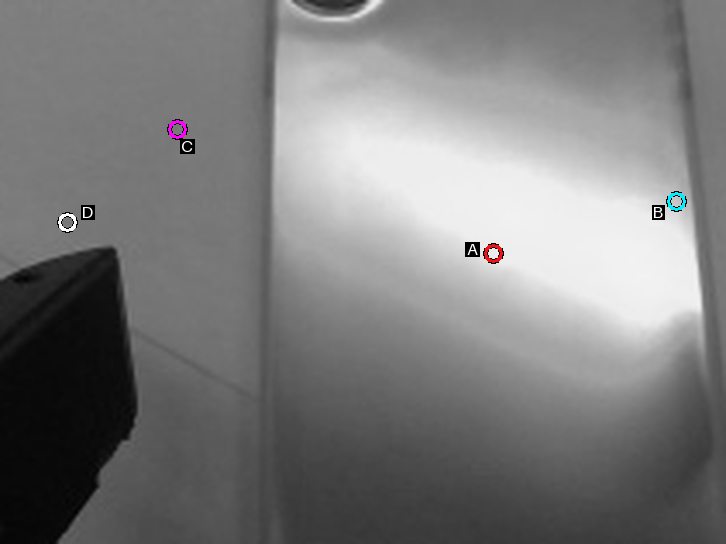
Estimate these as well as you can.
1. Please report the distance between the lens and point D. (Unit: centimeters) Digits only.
14.3
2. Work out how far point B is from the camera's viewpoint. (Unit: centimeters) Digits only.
13.0
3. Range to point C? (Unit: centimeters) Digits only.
14.4
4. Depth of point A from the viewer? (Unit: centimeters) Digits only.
13.2
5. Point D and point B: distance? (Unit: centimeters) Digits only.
11.2
